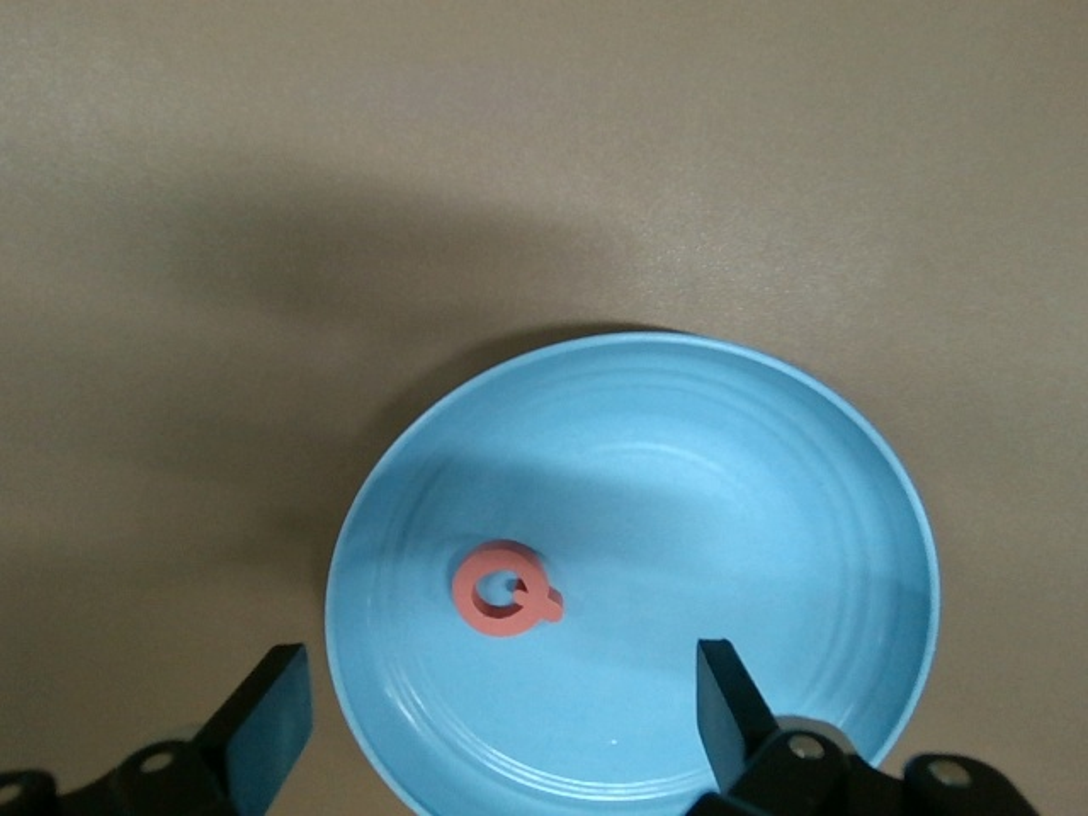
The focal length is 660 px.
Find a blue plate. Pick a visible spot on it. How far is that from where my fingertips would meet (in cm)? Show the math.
Where the fingertips would meet: at (504, 650), depth ≈ 16.4 cm
Blue plate: at (714, 512), depth ≈ 22.4 cm
Forward = object depth - fingertip depth = 22.4 - 16.4 = 6.0 cm
Right of the fingertips ≈ 6.8 cm
Down from the fingertips ≈ -2.5 cm
Distance = sqrt(forward^2 + right^2 + down^2) = sqrt(6.0^2 + 6.8^2 + (-2.5)^2) = 9.4 cm
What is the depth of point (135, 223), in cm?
20.3
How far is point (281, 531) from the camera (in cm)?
22.6
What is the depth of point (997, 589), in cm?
23.7
